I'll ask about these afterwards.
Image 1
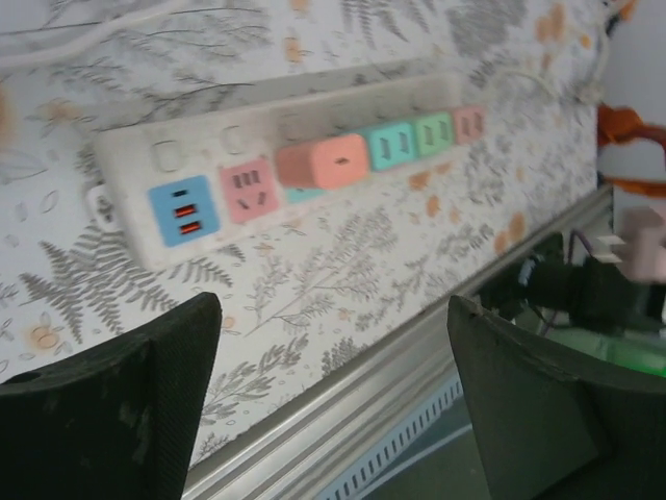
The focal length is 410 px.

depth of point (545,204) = 22.0 in.
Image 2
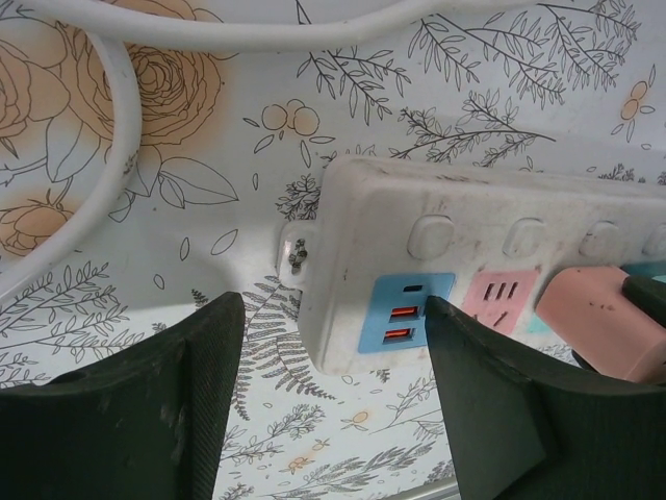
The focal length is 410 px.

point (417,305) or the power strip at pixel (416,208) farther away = Point (417,305).
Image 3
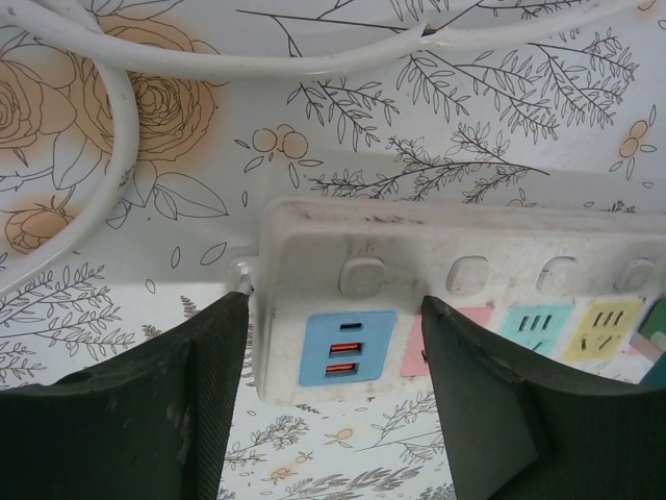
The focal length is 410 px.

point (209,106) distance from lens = 5.1 in.
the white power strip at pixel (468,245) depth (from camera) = 5.6 in.
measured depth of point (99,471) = 2.4 in.
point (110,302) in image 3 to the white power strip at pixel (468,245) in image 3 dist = 5.2 in.
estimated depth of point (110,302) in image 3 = 5.9 in.
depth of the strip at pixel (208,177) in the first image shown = 9.3 in.
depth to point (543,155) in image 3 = 6.7 in.
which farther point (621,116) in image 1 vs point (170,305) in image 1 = Point (621,116) in image 1.
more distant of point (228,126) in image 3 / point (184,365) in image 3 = Point (228,126) in image 3.
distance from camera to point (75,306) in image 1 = 9.0 in.
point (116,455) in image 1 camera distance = 3.1 in.
